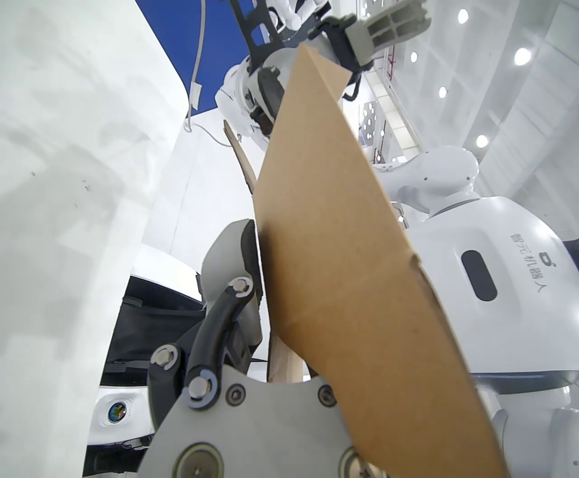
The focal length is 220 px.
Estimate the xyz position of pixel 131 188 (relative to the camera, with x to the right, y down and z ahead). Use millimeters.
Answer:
(-219, -82, 307)

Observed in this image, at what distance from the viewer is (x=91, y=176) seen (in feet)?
0.825

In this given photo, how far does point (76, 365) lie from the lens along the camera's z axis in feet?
0.675

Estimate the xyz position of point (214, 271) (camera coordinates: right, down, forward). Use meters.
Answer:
(-0.031, 0.012, 0.100)

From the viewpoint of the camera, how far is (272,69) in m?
0.174

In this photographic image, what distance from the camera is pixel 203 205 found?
1754 millimetres

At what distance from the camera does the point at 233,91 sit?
0.862 feet

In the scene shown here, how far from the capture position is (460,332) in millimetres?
271

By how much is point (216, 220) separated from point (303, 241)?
1.941 m

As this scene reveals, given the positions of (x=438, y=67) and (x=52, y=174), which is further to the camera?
(x=438, y=67)

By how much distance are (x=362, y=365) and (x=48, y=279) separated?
28.7cm

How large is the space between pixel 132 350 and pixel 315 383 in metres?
0.833

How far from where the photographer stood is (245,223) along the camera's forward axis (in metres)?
0.115

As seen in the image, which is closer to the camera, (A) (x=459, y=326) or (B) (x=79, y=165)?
(B) (x=79, y=165)

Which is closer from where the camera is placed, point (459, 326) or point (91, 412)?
point (91, 412)

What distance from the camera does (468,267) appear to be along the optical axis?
282 millimetres
